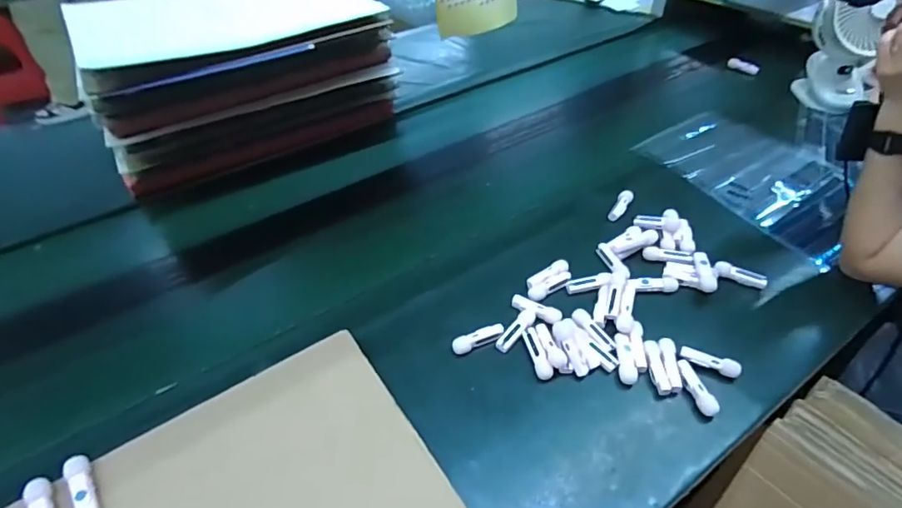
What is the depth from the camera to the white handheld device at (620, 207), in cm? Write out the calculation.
Edges: (630, 190), (610, 221)
True size parallel to the image plane ≈ 5.8 cm
Apparent size = √((630 − 610)² + (221 − 190)²) = 37 px
Focal length ≈ 480 px
Depth = focal length × true size ÷ apparent size = 480 × 5.8 ÷ 37 = 75.2 cm
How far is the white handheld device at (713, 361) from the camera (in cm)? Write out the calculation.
Edges: (679, 351), (741, 372)
True size parallel to the image plane ≈ 7.7 cm
Apparent size = √((741 − 679)² + (372 − 351)²) = 65 px
Depth = focal length × true size ÷ apparent size = 480 × 7.7 ÷ 65 = 56.9 cm
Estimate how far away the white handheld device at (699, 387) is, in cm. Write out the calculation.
Edges: (677, 361), (716, 414)
True size parallel to the image plane ≈ 7.4 cm
Apparent size = √((716 − 677)² + (414 − 361)²) = 66 px
Depth = focal length × true size ÷ apparent size = 480 × 7.4 ÷ 66 = 53.8 cm
